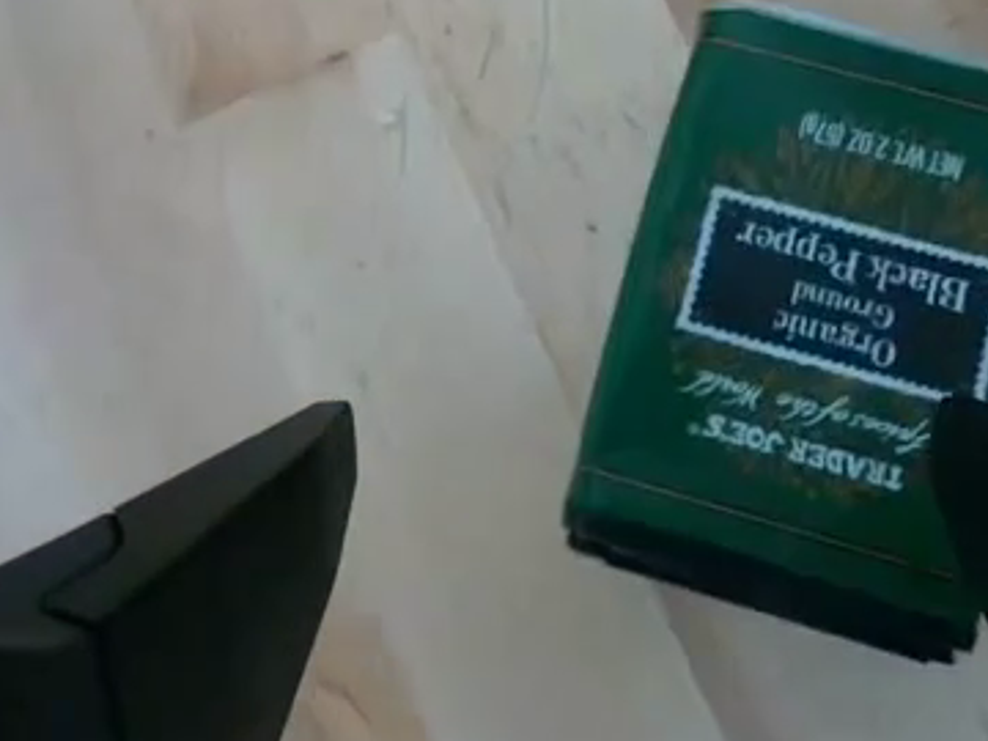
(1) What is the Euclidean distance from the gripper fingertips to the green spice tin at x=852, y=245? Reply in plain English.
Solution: From the fingertips, the distance to the green spice tin at x=852, y=245 comes to 4.1 cm.
